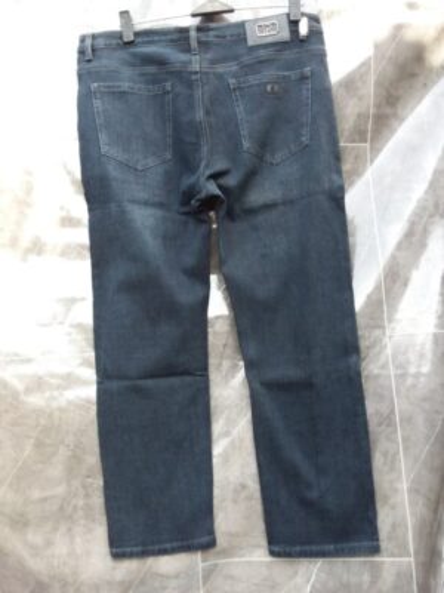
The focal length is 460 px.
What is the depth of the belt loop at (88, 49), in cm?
94.0
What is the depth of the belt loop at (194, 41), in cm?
93.0
